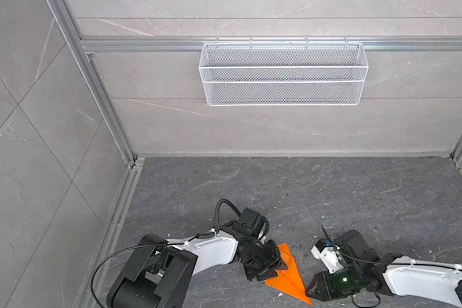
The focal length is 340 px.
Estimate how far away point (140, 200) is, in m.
1.115
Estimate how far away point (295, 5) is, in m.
0.873
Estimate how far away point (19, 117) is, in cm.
74.8
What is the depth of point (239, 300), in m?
0.898
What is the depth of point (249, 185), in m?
1.146
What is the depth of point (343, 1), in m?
0.865
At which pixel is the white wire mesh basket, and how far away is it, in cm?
(243, 79), 95.9 cm
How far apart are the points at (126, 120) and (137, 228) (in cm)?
37.6
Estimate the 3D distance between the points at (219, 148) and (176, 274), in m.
0.807
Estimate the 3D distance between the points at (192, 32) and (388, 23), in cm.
52.5
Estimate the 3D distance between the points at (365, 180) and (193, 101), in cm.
62.5
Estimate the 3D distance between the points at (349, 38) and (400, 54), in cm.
16.9
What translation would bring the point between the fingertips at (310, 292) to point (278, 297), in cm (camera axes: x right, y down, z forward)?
-8.2, 1.9, 1.3
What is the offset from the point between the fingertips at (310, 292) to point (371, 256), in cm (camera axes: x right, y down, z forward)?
12.0, -12.2, -14.6
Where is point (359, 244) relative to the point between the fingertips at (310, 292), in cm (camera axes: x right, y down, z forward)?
9.4, -14.9, -14.6
